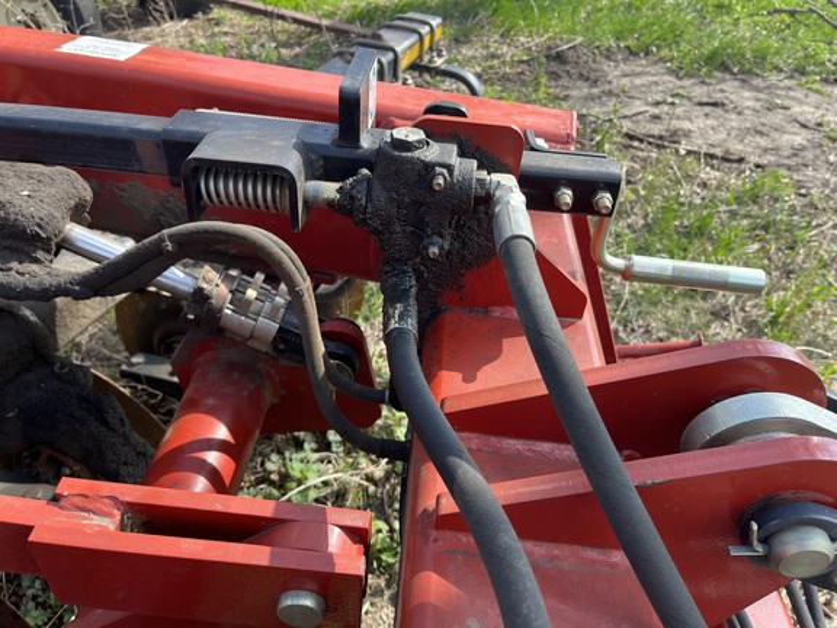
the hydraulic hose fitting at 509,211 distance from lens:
92.7 cm
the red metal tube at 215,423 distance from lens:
122.5 cm
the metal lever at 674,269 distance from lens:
114.6 cm
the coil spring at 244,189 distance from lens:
99.1 cm
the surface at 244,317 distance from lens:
119.9 cm
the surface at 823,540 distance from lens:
89.9 cm
